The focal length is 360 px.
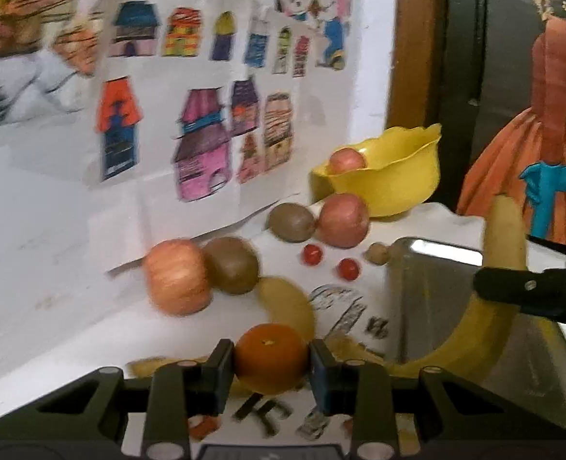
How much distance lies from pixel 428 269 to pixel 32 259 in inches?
16.85

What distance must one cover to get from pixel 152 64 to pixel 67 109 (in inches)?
3.36

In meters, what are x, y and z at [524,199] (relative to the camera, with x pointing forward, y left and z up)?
(0.834, -0.672, 0.099)

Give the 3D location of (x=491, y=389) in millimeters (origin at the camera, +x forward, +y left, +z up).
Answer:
(241, -176, -128)

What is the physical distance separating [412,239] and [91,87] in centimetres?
42.5

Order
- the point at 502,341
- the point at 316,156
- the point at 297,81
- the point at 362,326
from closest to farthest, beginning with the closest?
1. the point at 502,341
2. the point at 362,326
3. the point at 297,81
4. the point at 316,156

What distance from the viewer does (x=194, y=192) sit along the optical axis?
35.2 centimetres

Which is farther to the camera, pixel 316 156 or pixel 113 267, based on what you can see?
pixel 316 156

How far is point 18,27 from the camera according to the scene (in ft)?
0.511

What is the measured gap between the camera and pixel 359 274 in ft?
1.320

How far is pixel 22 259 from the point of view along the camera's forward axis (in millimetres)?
208

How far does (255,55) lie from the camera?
0.378m

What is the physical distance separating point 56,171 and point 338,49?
0.508 m

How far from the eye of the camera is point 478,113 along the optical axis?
2.610 feet

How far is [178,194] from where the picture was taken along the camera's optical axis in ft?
1.096

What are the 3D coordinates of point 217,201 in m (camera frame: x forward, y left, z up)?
(0.382, 0.070, 0.031)

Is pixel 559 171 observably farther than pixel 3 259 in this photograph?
Yes

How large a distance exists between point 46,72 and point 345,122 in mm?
581

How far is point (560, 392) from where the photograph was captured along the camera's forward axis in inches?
9.00

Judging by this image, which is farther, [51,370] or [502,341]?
[51,370]

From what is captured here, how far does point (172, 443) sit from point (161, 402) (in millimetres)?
18

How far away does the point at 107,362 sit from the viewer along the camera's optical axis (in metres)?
0.234

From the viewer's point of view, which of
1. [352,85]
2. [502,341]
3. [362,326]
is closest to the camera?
[502,341]
